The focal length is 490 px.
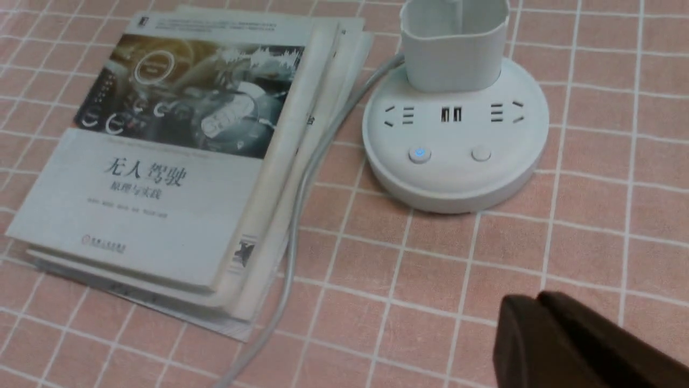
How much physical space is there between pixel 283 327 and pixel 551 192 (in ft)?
0.703

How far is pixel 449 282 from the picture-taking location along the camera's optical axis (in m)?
0.338

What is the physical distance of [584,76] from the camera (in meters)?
0.389

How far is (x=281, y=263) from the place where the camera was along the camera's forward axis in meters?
0.365

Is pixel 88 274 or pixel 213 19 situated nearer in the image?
pixel 88 274

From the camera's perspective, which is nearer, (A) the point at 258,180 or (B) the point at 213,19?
(A) the point at 258,180

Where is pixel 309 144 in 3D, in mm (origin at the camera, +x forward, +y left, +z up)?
(402, 37, 49)

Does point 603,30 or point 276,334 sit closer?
point 276,334

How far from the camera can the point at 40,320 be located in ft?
1.268

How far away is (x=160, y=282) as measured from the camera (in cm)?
34.6

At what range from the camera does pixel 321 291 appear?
35.2cm

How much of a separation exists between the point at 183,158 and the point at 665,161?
1.161 feet

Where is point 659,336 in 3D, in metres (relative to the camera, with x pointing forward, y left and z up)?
(0.301, -0.187, -0.082)

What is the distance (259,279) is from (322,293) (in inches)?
1.89

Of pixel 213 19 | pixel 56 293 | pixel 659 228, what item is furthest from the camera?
pixel 213 19

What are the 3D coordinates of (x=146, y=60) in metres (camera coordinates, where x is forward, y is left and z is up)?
(0.435, 0.184, 0.126)

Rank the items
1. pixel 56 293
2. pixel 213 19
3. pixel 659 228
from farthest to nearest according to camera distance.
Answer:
1. pixel 213 19
2. pixel 56 293
3. pixel 659 228

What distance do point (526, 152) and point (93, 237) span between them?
0.320 meters

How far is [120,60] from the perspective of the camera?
0.441 metres

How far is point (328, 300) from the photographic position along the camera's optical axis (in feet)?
1.141

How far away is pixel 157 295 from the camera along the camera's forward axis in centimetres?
37.3

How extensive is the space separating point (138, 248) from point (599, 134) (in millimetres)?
348

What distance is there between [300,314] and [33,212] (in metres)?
0.230
